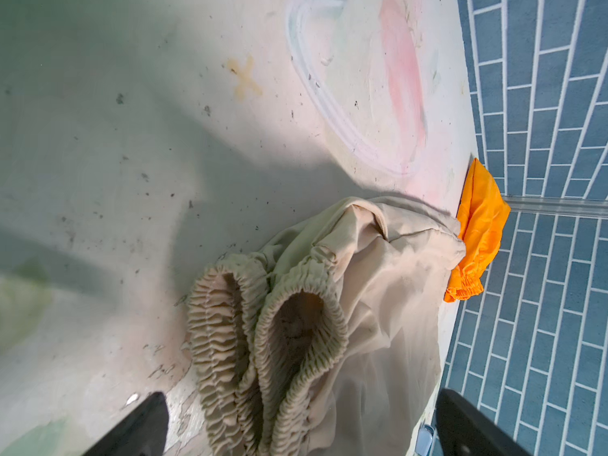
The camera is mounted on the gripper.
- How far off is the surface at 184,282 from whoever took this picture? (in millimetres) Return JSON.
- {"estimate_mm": 135}
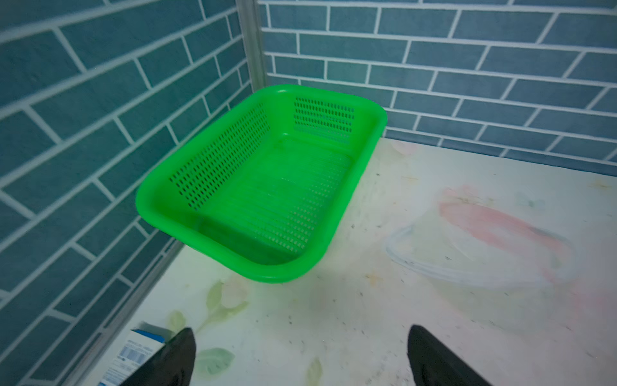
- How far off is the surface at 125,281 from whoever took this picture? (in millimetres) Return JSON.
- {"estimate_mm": 329}
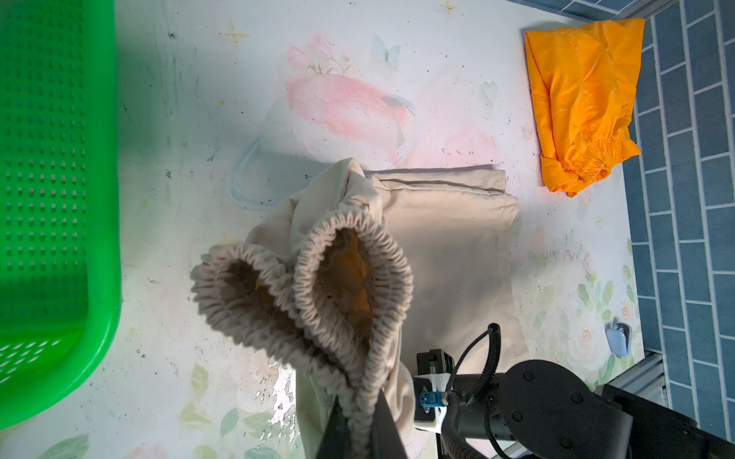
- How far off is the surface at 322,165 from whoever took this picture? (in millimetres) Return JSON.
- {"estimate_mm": 322}
